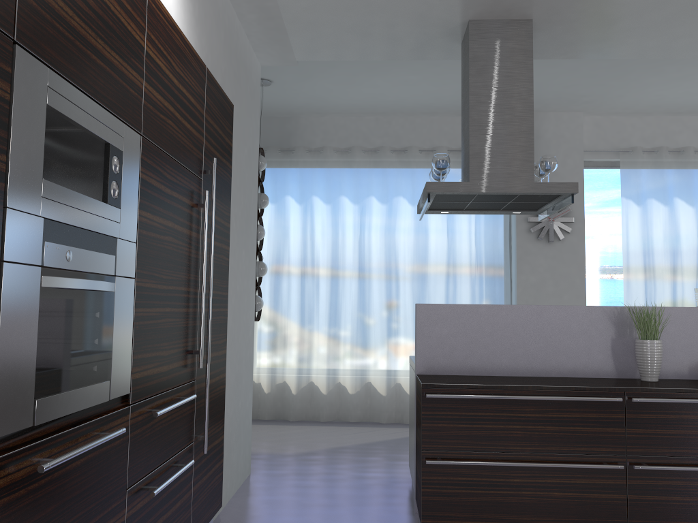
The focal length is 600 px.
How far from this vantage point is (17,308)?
150 cm

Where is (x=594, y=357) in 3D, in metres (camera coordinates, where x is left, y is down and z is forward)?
(-1.53, 0.60, 3.76)

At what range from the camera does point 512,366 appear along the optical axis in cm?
378

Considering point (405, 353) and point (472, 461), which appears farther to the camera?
point (405, 353)

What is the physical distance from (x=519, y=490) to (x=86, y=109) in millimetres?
2809

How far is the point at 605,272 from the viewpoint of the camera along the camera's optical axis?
6899 mm

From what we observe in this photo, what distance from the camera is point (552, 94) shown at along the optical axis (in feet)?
20.5

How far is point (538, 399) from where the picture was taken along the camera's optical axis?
128 inches

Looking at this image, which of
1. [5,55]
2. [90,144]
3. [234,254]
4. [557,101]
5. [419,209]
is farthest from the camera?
[557,101]

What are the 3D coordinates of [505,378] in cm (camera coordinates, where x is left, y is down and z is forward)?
(-94, 70, 362)

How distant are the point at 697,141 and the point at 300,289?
4.79 meters

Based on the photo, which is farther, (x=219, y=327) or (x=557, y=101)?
(x=557, y=101)

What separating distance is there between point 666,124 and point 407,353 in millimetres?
3920

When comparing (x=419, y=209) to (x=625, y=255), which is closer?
(x=419, y=209)

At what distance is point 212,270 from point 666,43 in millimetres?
3636

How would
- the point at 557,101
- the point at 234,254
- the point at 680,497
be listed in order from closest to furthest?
the point at 680,497
the point at 234,254
the point at 557,101

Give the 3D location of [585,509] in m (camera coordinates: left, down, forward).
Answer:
(-1.27, 1.33, 3.24)

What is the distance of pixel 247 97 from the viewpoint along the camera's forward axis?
14.4 feet

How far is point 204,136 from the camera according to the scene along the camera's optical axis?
3097mm

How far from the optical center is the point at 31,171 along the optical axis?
155 cm

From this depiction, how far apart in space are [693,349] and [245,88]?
3423 millimetres

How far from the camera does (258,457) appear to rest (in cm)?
511

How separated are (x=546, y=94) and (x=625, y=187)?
4.92ft
